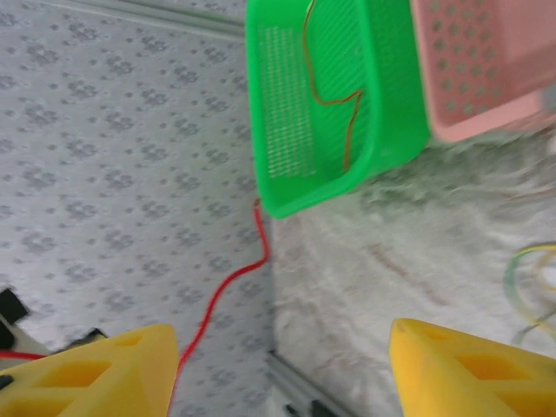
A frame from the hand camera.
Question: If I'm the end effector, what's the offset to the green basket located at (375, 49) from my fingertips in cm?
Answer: 7.4 cm right, 7.2 cm up, 21.5 cm forward

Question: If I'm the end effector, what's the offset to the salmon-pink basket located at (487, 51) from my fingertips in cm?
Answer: 15.4 cm right, 7.1 cm up, 20.5 cm forward

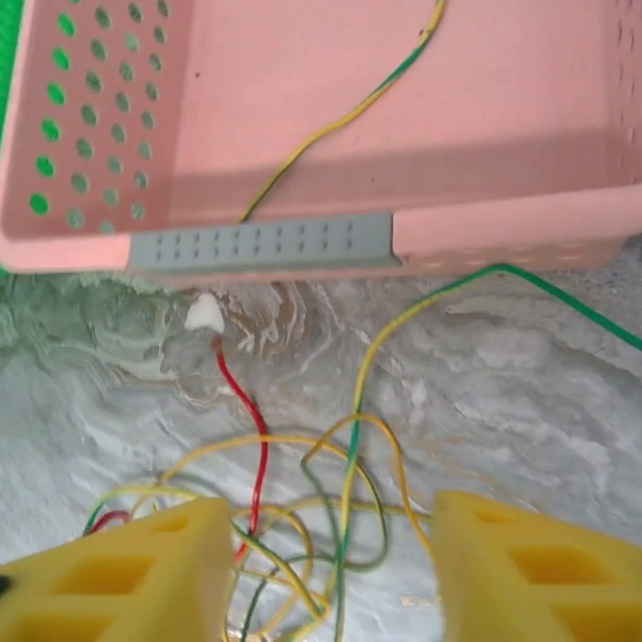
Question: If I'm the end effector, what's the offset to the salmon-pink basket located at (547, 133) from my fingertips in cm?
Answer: 8.2 cm right, 5.3 cm up, 13.4 cm forward

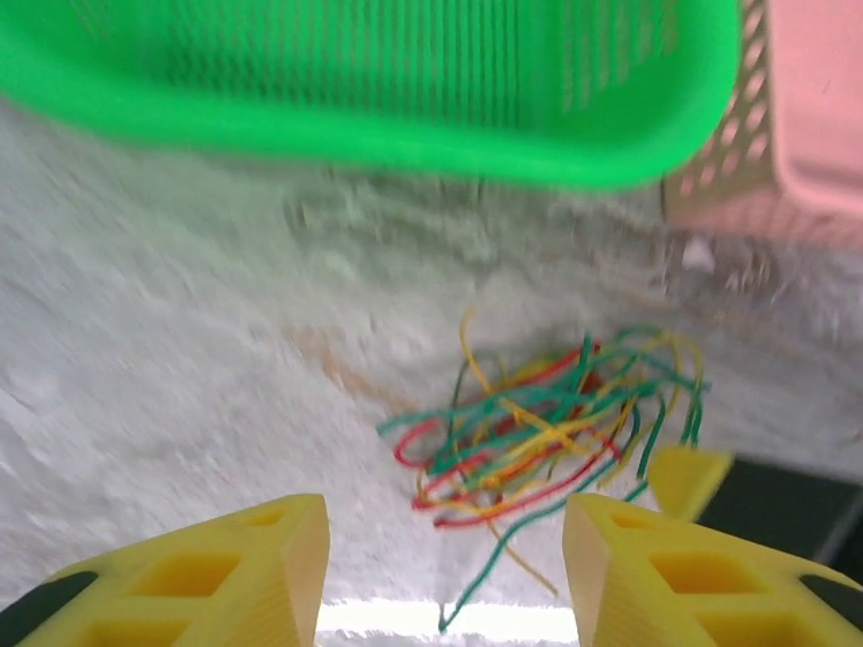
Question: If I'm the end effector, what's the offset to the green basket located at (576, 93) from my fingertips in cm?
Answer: 6.4 cm right, 6.3 cm up, 21.2 cm forward

